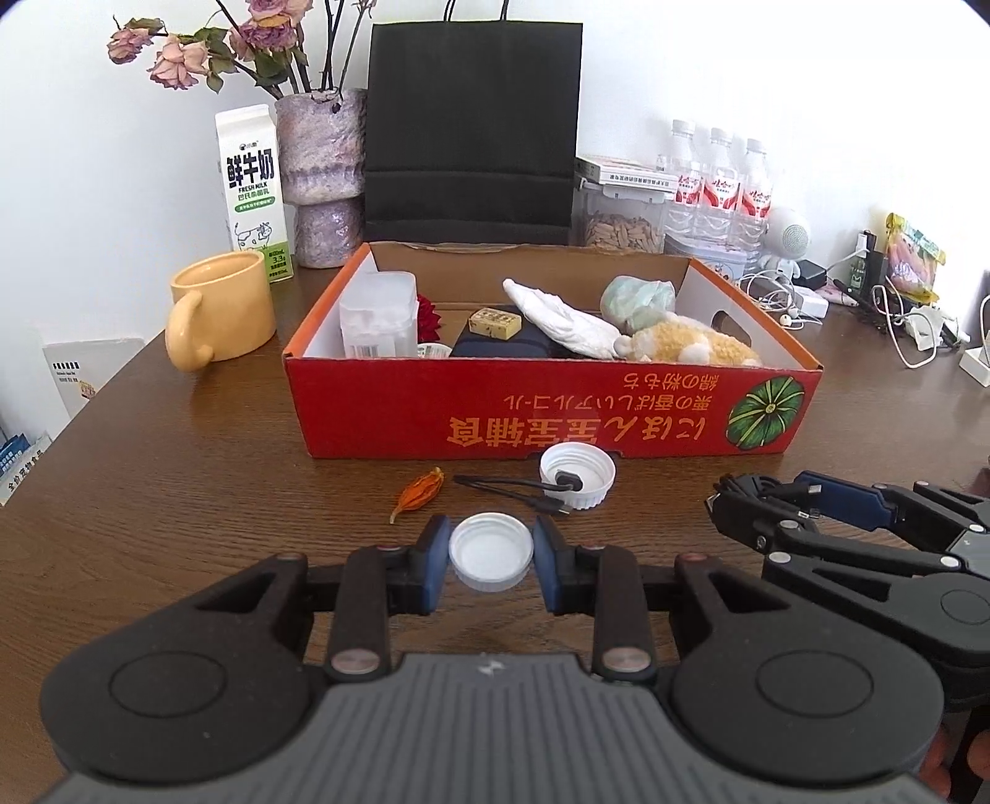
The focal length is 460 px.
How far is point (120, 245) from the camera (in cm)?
62.6
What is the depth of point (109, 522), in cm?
20.6
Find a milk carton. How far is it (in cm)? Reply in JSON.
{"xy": [245, 132], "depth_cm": 41.2}
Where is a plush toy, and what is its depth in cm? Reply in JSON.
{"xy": [679, 339], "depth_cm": 26.6}
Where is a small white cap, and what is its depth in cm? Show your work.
Pixel: (489, 545)
Opposite edges: (490, 512), (490, 592)
Size in pixels = 592 - 512 = 80 px
Actual size: about 2.4 cm
Distance = focal length * actual size / size in pixels = 460 * 2.4 / 80 = 13.8 cm
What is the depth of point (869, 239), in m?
0.567
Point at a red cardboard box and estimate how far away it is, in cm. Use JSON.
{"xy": [393, 406], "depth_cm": 24.3}
